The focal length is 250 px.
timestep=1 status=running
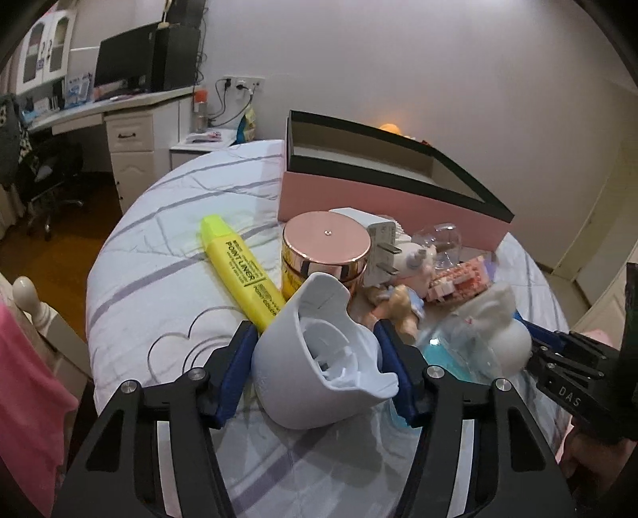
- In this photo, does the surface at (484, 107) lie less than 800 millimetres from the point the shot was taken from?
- Nope.
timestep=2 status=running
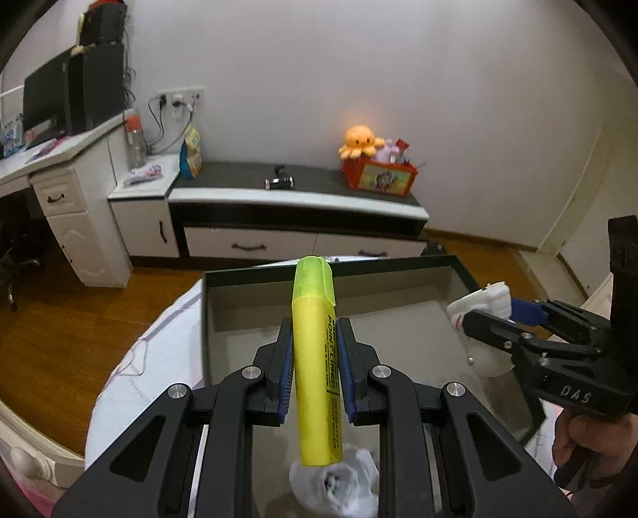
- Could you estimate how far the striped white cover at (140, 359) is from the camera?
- About 168 millimetres.
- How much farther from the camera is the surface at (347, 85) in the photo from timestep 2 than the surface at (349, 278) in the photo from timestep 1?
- 814 millimetres.
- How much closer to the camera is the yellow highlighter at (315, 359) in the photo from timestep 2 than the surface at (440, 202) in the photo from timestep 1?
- 111 millimetres.
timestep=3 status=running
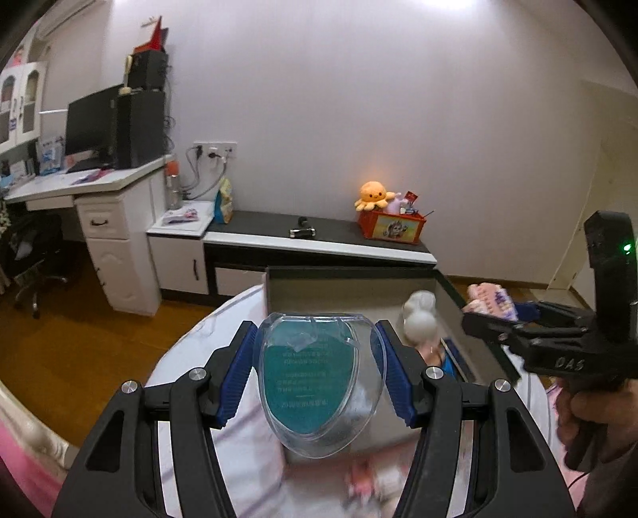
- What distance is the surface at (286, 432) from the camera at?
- About 91 millimetres.
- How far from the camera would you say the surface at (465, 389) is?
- About 65 millimetres.
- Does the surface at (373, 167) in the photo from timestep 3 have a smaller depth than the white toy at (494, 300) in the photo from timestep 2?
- Nope.
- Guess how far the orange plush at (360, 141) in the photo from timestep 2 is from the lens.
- About 984 millimetres.
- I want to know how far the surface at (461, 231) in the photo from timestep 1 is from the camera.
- About 234 millimetres.
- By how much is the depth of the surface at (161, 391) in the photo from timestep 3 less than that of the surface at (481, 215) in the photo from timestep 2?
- 1562 millimetres.
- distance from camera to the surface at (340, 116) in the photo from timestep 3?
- About 1116 millimetres.
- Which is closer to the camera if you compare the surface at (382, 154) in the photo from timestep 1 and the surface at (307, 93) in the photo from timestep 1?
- The surface at (382, 154) in the photo from timestep 1.
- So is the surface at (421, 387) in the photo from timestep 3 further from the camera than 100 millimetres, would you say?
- Nope.
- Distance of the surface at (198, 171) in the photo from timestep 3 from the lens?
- About 1190 millimetres.
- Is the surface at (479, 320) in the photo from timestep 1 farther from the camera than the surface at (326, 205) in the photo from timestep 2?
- Nope.
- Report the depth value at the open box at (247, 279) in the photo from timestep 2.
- About 197 millimetres.
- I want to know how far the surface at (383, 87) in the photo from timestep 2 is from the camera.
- About 940 millimetres.
